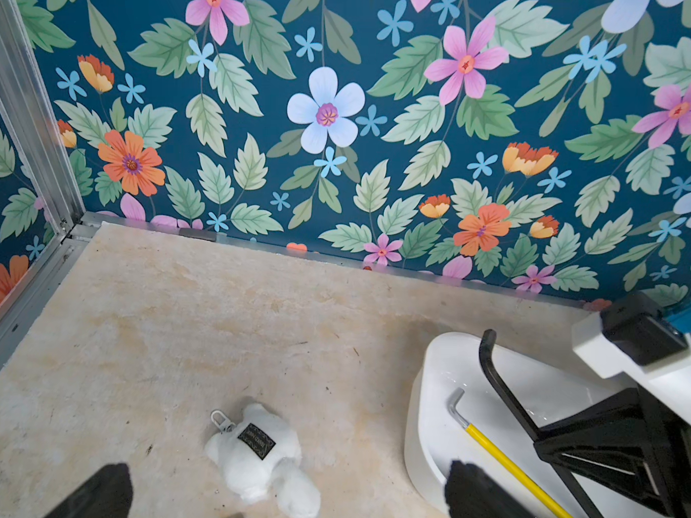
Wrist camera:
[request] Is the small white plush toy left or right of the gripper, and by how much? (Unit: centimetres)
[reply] left by 3.4 cm
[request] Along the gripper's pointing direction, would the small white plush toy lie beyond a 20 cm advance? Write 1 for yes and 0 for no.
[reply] 0
